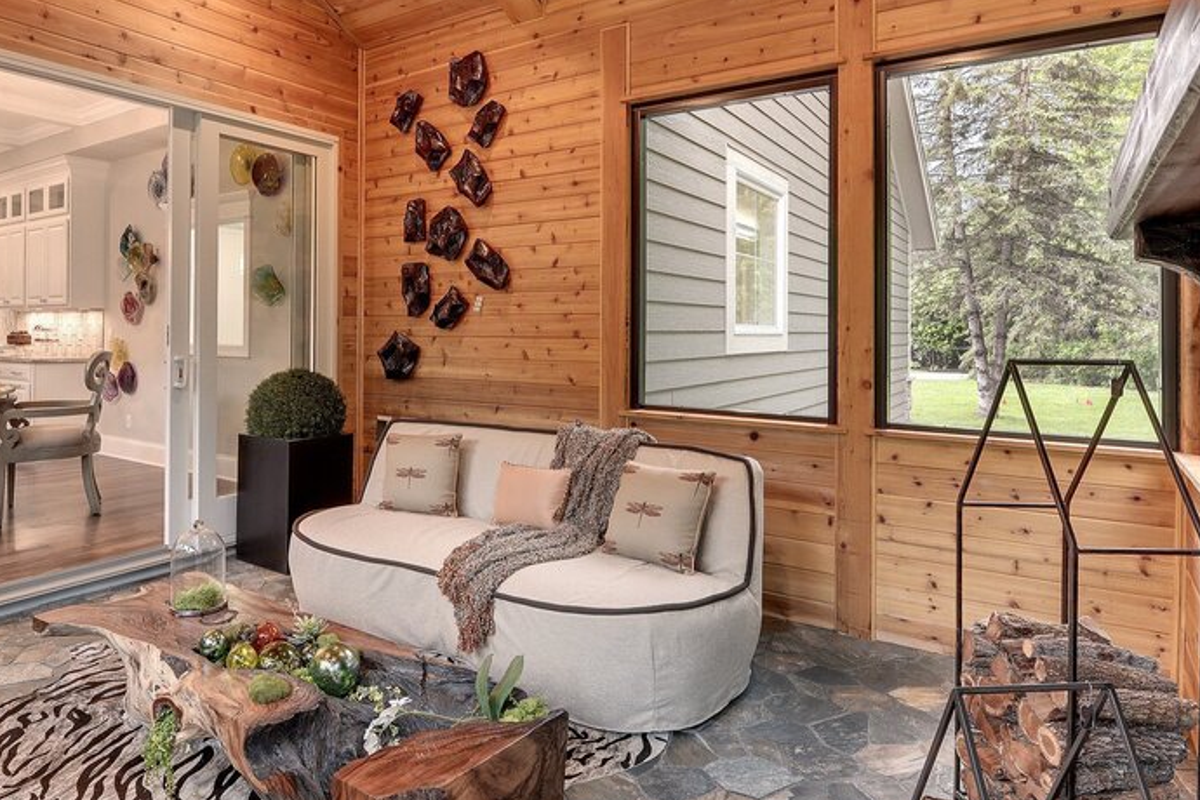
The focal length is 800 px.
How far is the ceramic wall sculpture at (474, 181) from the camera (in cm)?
469.5
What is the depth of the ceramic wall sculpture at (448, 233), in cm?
479.7
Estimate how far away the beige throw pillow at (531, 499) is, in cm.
335.0
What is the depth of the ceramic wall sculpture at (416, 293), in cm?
494.9
